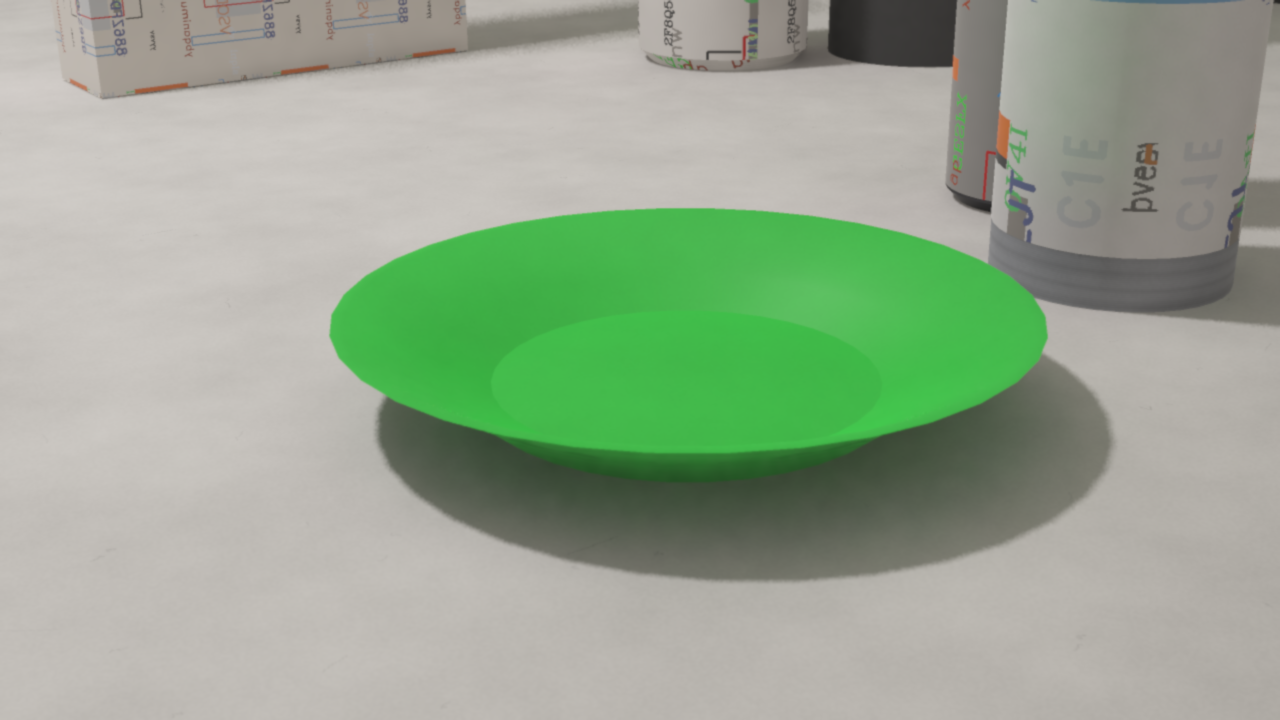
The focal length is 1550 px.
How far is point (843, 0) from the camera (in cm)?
74.3
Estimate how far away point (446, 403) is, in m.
0.324
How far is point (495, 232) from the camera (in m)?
0.412
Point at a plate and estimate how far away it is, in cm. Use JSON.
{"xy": [688, 337], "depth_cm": 38.6}
